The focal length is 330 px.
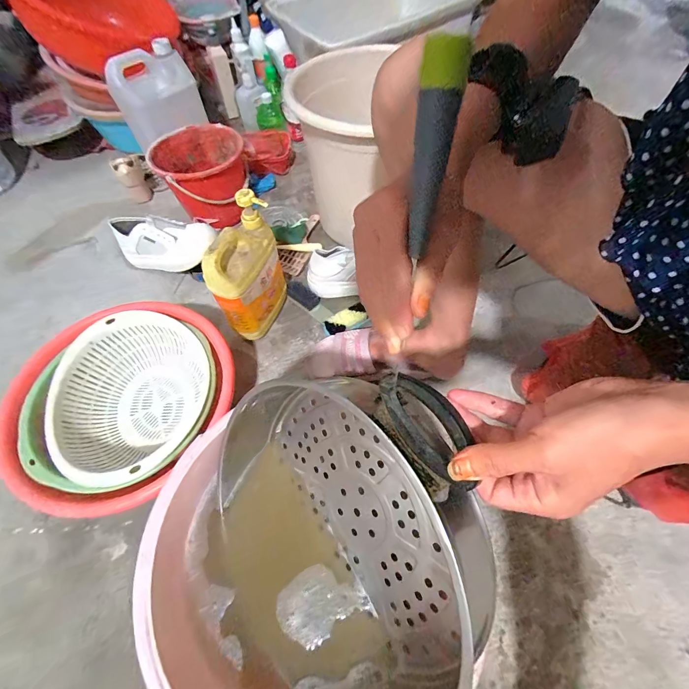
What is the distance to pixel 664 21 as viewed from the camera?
1.24m

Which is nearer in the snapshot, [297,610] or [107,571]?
[297,610]

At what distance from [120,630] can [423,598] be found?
1.351 feet

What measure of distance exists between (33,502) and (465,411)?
1.704 feet

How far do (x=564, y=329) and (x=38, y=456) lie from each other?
88.1 centimetres

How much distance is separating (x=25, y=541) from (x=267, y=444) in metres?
0.41

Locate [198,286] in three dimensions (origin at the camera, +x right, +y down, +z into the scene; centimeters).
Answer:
(-31.8, -12.7, 72.8)

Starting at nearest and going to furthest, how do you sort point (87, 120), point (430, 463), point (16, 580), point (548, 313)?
point (430, 463) < point (16, 580) < point (548, 313) < point (87, 120)

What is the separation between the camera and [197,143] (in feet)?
2.52

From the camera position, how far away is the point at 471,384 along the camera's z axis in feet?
2.00

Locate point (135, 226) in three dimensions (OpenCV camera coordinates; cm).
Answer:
(-43.1, -24.4, 68.8)

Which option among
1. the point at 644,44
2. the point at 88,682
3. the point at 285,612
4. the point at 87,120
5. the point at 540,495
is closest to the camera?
the point at 540,495

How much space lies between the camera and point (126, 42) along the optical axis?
868 millimetres

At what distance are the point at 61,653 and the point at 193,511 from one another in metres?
0.25

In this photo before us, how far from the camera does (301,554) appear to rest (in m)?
0.44

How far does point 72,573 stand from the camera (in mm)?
485

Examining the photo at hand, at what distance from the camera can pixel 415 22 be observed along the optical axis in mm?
963

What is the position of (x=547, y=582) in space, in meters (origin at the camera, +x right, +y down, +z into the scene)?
(0.276, 0.325, 0.455)

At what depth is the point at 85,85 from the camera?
817 mm

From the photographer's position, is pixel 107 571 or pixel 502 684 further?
pixel 107 571

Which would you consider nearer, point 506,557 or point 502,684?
point 502,684

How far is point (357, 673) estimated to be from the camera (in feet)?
1.15

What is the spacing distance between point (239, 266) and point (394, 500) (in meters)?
0.39
